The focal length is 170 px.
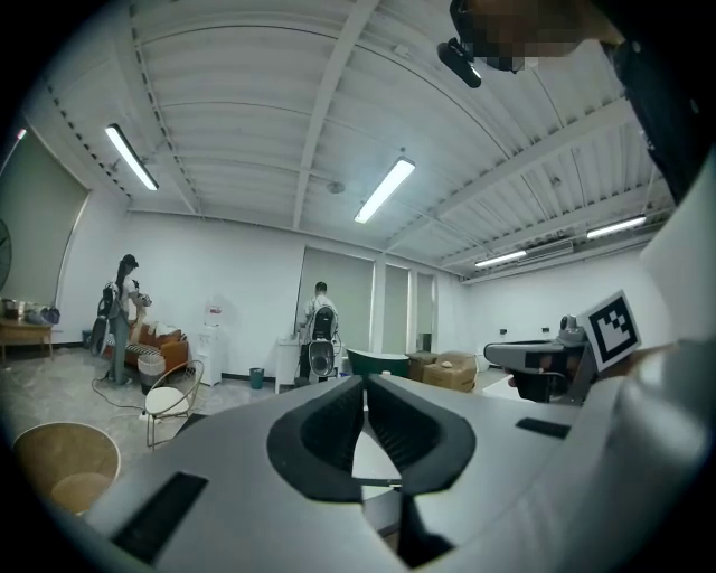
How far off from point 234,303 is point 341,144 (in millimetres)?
2727

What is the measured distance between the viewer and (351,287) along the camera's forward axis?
3405mm

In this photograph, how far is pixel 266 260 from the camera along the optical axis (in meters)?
2.734

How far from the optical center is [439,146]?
129.7cm

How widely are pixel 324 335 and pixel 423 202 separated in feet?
7.417

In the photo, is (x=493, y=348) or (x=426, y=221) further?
(x=426, y=221)

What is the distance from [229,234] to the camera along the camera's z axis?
2.502 metres

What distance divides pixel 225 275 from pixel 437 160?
3.434 meters

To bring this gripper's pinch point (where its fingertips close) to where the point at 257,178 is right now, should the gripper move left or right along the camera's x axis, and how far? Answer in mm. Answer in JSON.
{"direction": "left", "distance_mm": 1381}

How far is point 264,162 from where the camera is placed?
1586mm

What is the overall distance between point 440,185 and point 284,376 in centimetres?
330.0

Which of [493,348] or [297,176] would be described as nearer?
[493,348]

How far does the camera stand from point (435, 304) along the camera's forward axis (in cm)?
412.1

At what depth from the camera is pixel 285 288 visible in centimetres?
280.4

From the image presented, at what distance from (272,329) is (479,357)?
458.9cm

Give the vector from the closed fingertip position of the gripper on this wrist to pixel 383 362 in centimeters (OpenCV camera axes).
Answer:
(36.6, 112.8, 239.5)

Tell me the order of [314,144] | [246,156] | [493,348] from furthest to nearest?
[246,156], [314,144], [493,348]

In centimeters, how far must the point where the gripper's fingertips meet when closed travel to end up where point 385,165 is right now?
211.9

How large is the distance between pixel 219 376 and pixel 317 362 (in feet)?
5.442

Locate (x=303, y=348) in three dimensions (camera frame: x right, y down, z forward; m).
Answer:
(-0.741, 0.825, 2.116)

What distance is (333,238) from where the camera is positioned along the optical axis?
3105mm

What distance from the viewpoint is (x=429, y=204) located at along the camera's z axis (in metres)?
2.206

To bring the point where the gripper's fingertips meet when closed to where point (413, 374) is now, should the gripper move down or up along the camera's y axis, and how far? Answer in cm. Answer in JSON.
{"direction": "down", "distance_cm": 154.7}

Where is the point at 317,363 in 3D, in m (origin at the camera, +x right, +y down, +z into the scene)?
(-0.499, 0.905, 1.868)

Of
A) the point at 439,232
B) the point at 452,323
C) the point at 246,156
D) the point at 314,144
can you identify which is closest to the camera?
the point at 314,144

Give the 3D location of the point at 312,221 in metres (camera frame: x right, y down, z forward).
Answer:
(-0.852, -1.207, 2.910)
